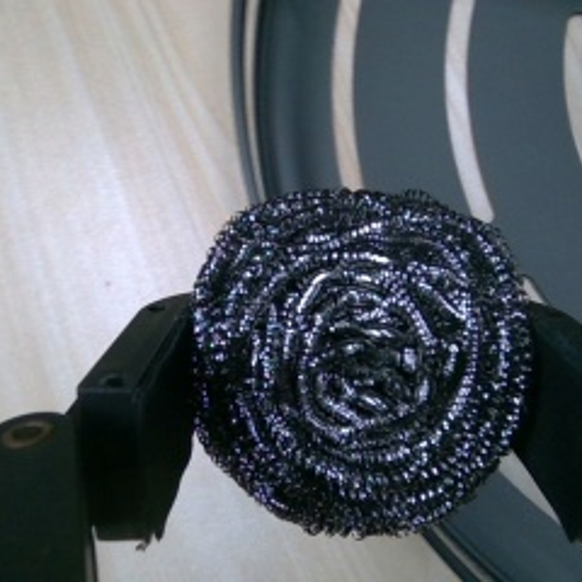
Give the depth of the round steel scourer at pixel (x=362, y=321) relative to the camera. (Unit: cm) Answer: 6.8
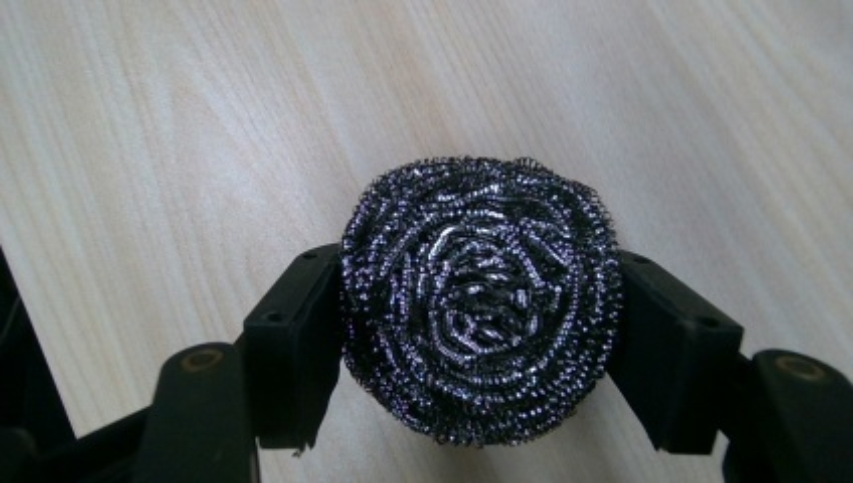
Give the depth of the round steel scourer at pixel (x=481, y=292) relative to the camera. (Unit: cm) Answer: 6.9
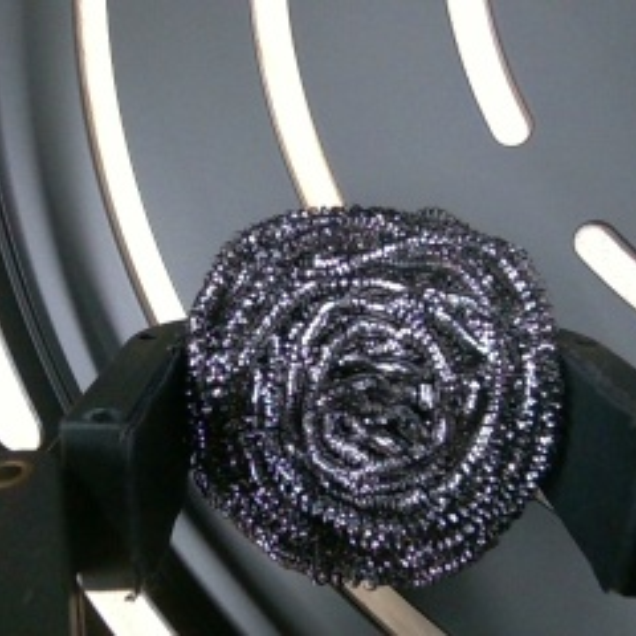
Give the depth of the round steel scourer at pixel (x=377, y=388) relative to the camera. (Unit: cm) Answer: 6.7
